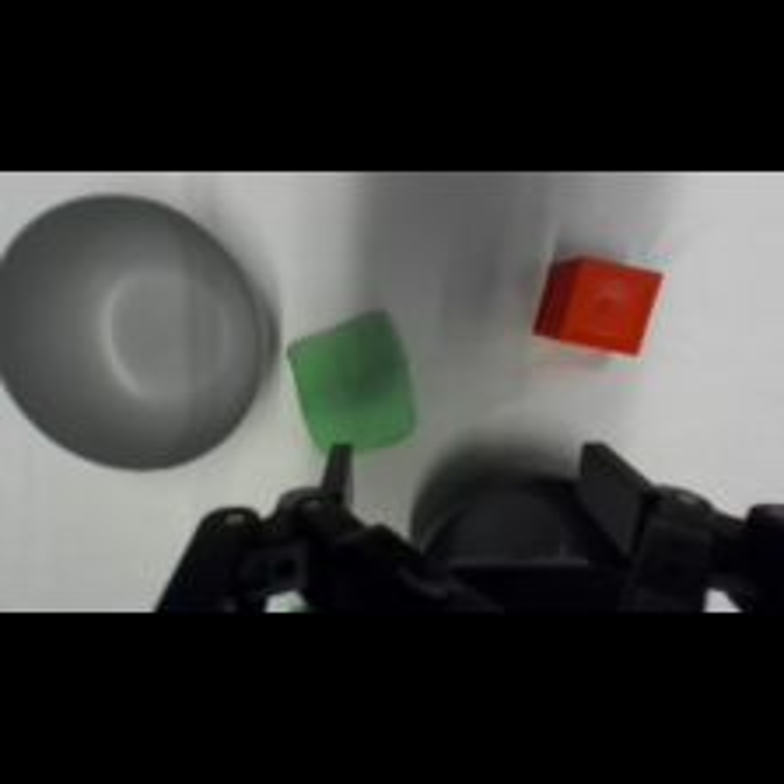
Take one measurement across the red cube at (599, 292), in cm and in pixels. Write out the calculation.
True size ≈ 5.3 cm
Opposite edges: (587, 344), (607, 263)
Size in pixels = √((607 - 587)² + (344 - 263)²) = 83 px
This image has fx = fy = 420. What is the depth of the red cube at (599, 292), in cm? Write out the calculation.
Distance = focal length · true size / size in pixels = 420 · 5.3 / 83 = 26.8 cm
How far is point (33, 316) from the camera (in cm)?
28.8
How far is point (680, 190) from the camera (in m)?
0.314
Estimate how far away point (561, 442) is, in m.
0.349
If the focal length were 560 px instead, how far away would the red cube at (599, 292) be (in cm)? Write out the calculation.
Distance = focal length · true size / size in pixels = 560 · 5.3 / 83 = 35.8 cm
